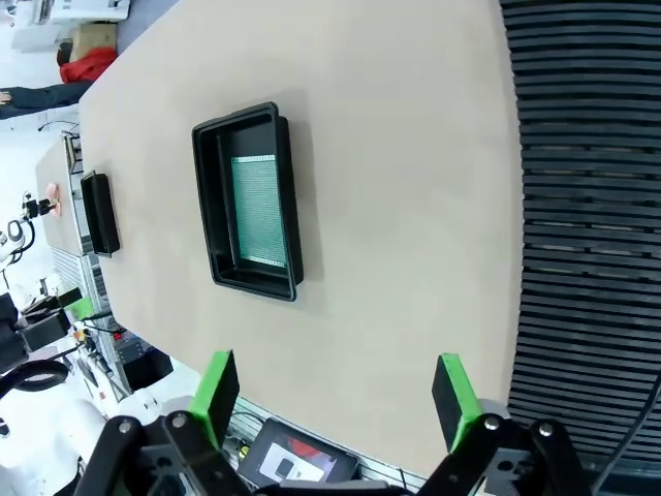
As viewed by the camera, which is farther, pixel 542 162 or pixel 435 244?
pixel 435 244

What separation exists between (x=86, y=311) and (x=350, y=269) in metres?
0.329

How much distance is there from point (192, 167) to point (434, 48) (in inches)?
13.54

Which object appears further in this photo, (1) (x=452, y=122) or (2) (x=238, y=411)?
(2) (x=238, y=411)

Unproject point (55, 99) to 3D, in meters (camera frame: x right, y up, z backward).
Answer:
(-2.138, 1.235, -2.111)

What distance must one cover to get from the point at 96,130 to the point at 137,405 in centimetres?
66.1

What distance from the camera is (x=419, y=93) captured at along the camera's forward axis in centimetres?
25.6

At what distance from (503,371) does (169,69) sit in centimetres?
54.4

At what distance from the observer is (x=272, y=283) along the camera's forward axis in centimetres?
38.7

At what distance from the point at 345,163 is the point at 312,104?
65 millimetres

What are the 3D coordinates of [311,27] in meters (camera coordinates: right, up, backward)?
(-0.017, 0.212, -0.294)

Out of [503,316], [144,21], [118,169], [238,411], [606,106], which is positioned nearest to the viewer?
[606,106]

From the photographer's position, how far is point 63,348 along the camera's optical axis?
2.151 meters

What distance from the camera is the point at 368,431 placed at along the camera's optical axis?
386mm

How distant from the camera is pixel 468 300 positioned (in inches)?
10.89

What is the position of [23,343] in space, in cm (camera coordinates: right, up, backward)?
(-37.1, -10.3, -32.8)

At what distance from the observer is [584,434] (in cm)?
21.2

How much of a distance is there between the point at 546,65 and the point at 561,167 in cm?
6.5

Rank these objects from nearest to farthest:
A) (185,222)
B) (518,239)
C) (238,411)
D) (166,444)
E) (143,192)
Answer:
(166,444) → (518,239) → (185,222) → (143,192) → (238,411)

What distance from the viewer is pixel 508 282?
0.252 meters

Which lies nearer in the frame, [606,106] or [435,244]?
[606,106]

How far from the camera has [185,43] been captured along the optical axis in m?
0.408

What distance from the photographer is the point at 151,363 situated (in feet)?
8.108
